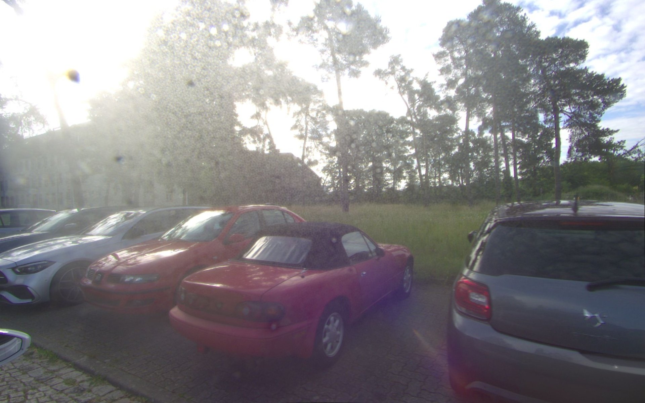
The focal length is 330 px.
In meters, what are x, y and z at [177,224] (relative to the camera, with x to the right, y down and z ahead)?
(-2.57, 0.29, 5.82)

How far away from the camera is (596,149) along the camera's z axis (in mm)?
35275

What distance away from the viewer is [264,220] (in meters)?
5.97

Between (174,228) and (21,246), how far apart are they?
2.48 m

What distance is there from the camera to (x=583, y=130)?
3654cm

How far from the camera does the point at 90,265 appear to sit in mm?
4647

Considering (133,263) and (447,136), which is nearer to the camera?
(133,263)

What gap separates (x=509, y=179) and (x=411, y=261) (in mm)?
44847

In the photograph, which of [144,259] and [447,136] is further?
[447,136]

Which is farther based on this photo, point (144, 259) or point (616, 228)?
point (144, 259)

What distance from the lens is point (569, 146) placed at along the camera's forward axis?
1500 inches

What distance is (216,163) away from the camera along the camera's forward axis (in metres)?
13.5

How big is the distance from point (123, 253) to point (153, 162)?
107 ft

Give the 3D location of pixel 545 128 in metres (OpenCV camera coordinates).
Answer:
(24.33, -8.37, 36.09)

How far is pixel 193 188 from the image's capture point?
27232 millimetres

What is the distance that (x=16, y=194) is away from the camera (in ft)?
241

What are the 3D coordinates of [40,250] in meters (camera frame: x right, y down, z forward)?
(-4.41, 0.64, 5.15)

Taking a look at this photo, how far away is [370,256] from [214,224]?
353 centimetres

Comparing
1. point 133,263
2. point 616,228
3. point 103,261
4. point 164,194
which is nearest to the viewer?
point 616,228

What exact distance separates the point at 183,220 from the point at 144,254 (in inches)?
56.3

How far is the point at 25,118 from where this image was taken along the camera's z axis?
71.5ft

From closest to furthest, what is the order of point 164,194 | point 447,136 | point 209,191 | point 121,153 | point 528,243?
point 528,243 → point 121,153 → point 209,191 → point 447,136 → point 164,194

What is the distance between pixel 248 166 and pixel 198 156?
4.02m
